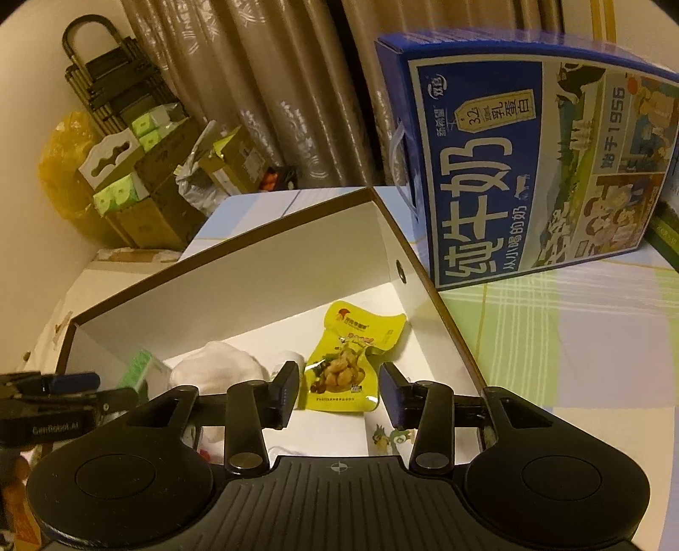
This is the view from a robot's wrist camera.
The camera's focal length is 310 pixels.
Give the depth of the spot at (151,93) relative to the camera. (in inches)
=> Seen from the camera, the spot at (151,93) lies at a depth of 50.2 in.
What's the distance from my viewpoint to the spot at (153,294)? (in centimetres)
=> Measured from the camera, the spot at (153,294) is 26.1 cm away.
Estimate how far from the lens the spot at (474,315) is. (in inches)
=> The z-distance from the camera to the spot at (474,315) is 11.0 in.
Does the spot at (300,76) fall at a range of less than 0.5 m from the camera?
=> No.
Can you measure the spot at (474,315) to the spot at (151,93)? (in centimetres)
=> The distance separating the spot at (474,315) and the spot at (151,93) is roughly 190.4 cm.
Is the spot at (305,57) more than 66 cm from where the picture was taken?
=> Yes.
